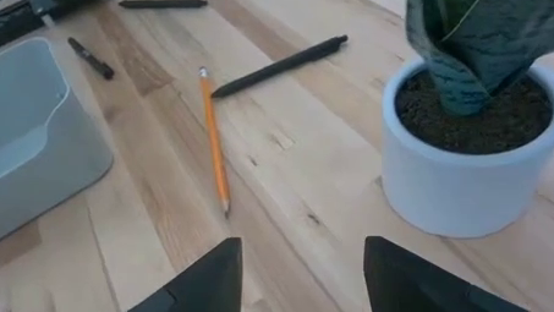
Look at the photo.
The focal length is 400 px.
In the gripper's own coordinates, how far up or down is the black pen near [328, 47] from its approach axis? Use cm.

up 4.2

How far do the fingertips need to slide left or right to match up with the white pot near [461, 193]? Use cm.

right 9.5

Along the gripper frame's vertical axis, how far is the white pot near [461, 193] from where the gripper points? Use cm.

down 2.6

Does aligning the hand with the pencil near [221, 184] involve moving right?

no

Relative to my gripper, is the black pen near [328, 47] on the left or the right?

right

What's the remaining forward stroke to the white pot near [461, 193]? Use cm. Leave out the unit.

10.4

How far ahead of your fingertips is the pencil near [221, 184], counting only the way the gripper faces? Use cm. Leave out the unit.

19.9

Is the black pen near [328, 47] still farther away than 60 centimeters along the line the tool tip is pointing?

no

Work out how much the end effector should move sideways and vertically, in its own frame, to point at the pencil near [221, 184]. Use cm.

left 4.7, down 5.7

